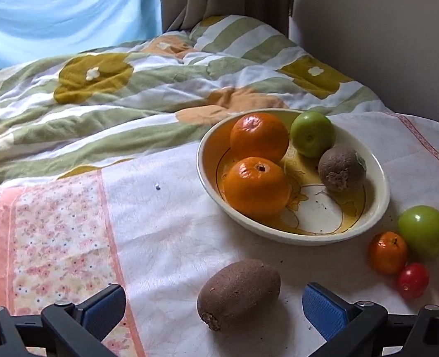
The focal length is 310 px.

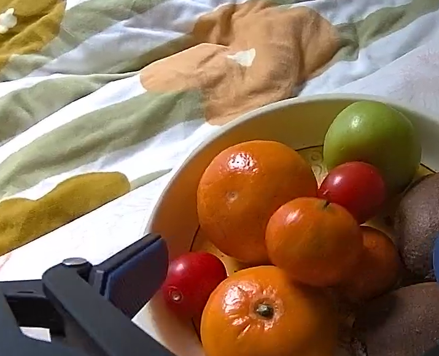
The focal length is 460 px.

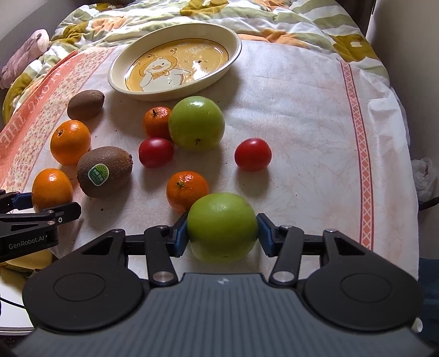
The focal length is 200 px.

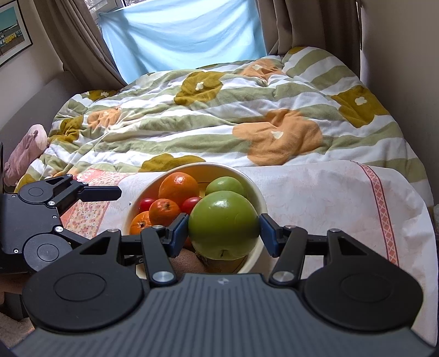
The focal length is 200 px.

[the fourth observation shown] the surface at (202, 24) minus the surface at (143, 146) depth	35.3 cm
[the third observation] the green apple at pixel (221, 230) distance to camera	11.0 cm
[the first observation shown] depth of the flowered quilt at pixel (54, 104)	79.2 cm
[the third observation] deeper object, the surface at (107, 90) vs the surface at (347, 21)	the surface at (347, 21)
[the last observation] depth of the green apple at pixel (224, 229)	11.9 cm
